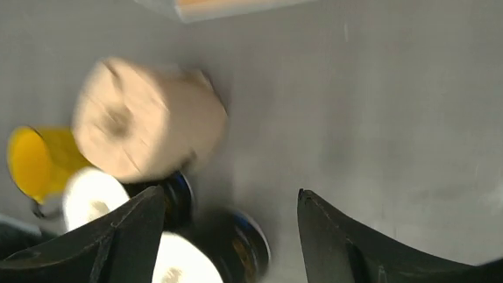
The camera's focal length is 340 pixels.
Of the brown paper roll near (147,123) and the yellow cup, how many sit further right in the photo than the yellow cup: one or none?
Answer:
One.
If the arm picks up the brown paper roll and sets it down on the yellow cup, is its sideways motion in the image leftward?
Answer:
Yes.
